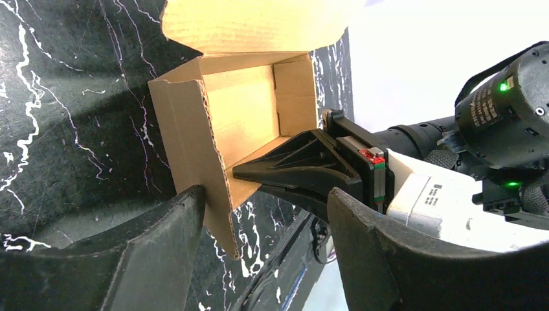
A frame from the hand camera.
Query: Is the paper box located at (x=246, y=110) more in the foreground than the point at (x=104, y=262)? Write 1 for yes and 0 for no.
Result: 0
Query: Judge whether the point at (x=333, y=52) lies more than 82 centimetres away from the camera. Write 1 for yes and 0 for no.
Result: 0
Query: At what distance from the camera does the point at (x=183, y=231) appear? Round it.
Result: 11 centimetres
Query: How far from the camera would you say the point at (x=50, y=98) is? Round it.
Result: 14 centimetres
